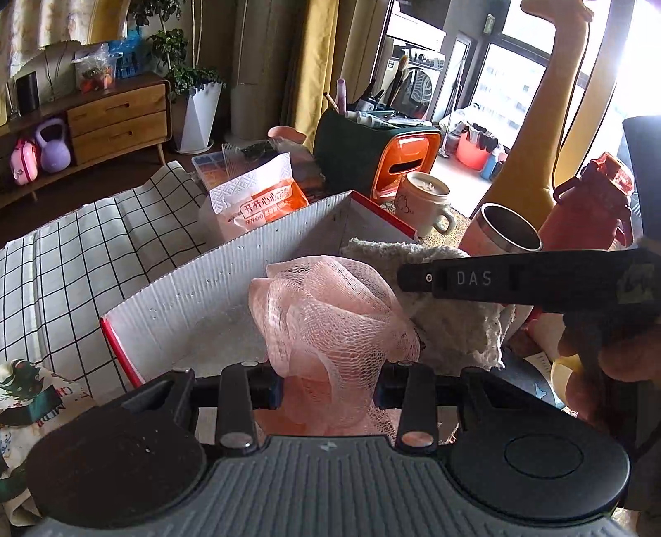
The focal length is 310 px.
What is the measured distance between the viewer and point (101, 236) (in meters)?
0.34

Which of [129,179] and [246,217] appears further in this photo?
[129,179]

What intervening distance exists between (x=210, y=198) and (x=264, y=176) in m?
0.07

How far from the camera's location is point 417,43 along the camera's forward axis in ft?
4.64

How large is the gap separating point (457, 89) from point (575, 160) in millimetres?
1682

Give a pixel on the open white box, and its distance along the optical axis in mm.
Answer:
(199, 289), 232 mm

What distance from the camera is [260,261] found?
27.3 centimetres

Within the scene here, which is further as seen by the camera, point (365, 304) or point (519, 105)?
point (519, 105)

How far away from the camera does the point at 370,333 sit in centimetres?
11.6

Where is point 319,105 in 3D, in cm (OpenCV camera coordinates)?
(-4.2, -83.5, 136.9)

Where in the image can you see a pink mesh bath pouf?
(331,314)

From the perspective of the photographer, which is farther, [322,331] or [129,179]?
[129,179]

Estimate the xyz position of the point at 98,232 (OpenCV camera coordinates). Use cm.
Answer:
(-32.4, -6.0, 34.8)

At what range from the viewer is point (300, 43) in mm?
1128

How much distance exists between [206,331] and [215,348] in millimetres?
20

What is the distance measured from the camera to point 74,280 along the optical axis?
289mm

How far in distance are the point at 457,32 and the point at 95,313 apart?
2513 millimetres

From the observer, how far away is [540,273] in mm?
87

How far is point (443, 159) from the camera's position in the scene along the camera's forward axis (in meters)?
2.17
